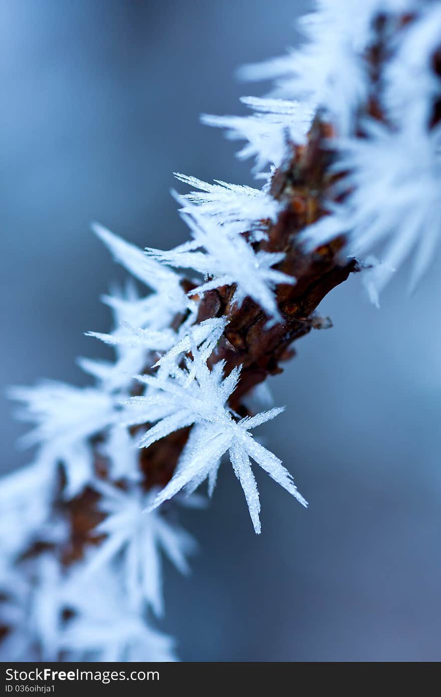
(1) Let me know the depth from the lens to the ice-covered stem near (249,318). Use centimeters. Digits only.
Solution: 6
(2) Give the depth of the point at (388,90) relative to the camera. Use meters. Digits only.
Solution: 0.04
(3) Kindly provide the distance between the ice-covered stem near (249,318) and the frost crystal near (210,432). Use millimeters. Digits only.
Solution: 9
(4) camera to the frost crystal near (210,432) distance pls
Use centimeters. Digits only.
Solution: 6
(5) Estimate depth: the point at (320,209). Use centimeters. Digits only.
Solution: 5
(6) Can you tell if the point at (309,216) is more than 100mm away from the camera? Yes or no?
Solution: No
